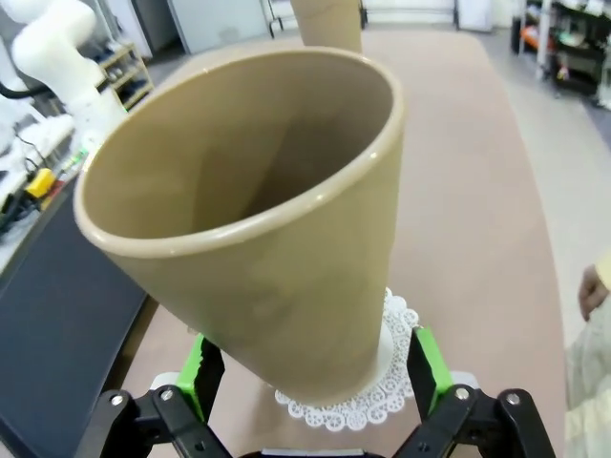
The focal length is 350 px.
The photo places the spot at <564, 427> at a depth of 13.3 cm.
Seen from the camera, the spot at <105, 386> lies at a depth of 20.6 cm.
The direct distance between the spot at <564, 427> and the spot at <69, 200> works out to 54.9 cm.
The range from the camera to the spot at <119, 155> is 8.9 cm.
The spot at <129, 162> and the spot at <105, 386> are 19.5 cm apart.
